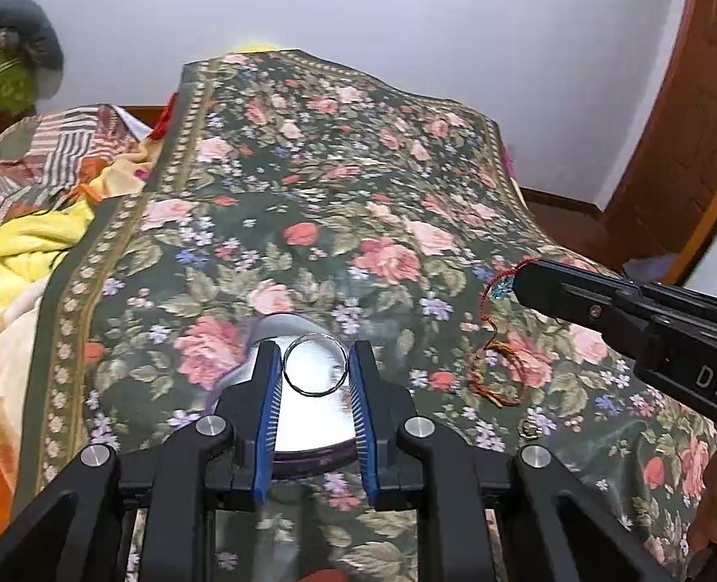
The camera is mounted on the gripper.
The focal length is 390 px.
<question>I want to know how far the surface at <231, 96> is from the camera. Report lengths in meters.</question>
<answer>about 0.580 m</answer>
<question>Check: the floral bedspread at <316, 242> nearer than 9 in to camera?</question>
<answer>no</answer>
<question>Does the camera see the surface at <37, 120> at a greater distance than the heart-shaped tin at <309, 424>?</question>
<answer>yes</answer>
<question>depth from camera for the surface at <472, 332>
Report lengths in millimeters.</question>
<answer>about 320 mm</answer>
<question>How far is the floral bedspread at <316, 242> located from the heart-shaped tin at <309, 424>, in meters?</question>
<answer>about 0.167 m</answer>
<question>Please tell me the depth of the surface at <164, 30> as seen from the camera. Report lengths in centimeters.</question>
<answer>about 108.9 cm</answer>
